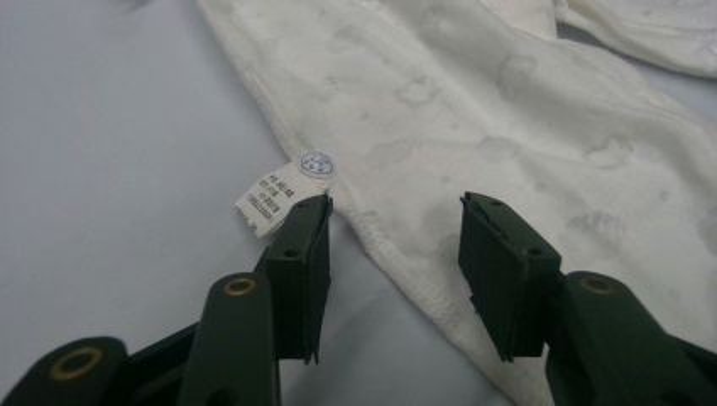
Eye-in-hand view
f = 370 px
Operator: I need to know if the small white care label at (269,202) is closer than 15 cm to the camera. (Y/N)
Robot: Y
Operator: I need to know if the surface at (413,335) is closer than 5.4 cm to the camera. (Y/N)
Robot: N
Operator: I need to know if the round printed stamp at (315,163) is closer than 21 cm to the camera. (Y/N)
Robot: Y
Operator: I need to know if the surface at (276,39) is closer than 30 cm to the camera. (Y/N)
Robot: Y
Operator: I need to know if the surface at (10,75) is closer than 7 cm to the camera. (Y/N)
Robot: N
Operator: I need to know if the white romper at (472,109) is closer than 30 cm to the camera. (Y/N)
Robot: Y
